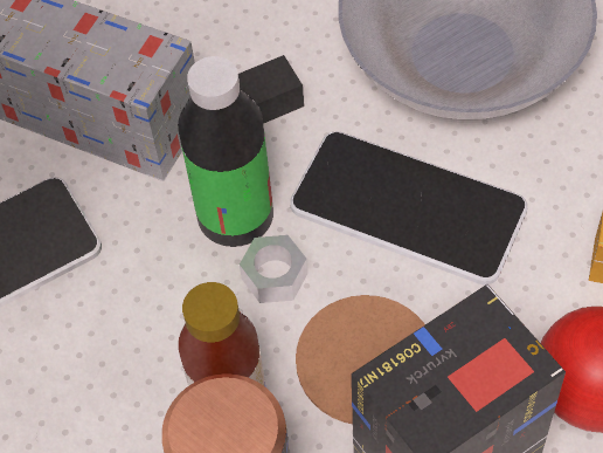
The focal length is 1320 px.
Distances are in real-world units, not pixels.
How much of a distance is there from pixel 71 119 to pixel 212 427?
300 millimetres

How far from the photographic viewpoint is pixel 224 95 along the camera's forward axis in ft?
2.535

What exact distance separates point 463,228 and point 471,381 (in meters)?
0.229

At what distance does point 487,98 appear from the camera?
943 mm

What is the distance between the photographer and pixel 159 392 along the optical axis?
0.842m

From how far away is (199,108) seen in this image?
0.789 meters

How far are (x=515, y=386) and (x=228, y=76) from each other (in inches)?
9.90

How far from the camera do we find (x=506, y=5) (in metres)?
0.984

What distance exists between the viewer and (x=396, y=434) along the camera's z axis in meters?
0.663

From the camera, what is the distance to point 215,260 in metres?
0.891

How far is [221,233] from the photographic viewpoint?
0.882 meters

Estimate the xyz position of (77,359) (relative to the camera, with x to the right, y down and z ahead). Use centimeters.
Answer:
(-14.5, 8.6, 85.7)

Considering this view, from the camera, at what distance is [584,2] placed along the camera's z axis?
0.933 metres

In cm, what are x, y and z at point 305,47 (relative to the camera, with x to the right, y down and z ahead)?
(0.3, -13.3, 98.2)

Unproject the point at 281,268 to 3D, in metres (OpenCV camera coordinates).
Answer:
(-0.014, 0.028, 0.885)
